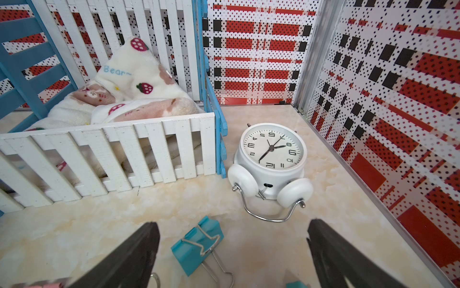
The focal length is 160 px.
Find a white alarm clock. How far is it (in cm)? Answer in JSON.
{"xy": [266, 172], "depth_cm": 21.4}
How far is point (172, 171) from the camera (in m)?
0.24
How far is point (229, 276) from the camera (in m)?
0.17
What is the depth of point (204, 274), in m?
0.17
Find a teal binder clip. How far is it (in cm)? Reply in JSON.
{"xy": [200, 241], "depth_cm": 17.1}
